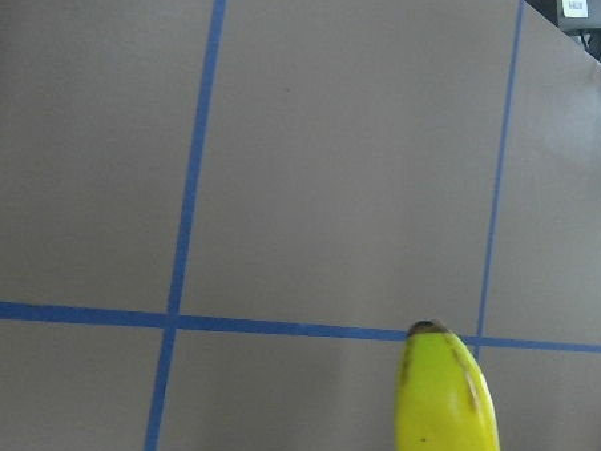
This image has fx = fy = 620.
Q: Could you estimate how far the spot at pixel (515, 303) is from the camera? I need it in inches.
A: approx. 28.0 inches
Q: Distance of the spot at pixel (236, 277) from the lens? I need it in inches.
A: approx. 17.7 inches
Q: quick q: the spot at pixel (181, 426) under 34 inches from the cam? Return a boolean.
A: true
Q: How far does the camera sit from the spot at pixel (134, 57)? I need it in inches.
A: approx. 15.5 inches
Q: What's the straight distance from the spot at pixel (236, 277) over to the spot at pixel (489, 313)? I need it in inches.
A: approx. 13.5 inches
